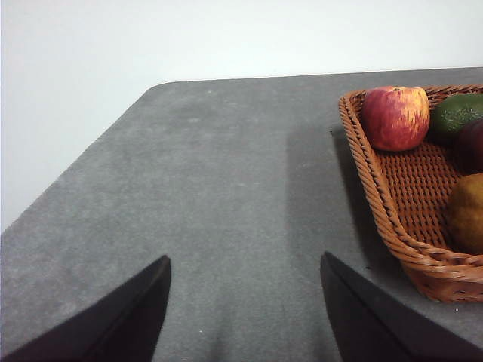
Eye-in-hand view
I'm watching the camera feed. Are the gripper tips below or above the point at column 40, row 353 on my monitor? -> The gripper tips appear above the point at column 40, row 353 in the camera image.
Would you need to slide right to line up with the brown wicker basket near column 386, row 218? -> Yes
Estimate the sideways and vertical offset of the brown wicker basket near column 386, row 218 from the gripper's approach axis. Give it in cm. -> Go 8.9 centimetres right and 2.9 centimetres down.
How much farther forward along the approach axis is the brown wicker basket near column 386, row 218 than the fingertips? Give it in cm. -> Close to 9.5 centimetres.
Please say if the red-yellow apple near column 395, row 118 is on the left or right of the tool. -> I'm going with right.
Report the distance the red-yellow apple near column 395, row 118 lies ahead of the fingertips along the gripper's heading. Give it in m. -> 0.249 metres ahead.
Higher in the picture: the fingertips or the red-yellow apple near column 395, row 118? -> In the picture, the red-yellow apple near column 395, row 118 appears higher than the fingertips.
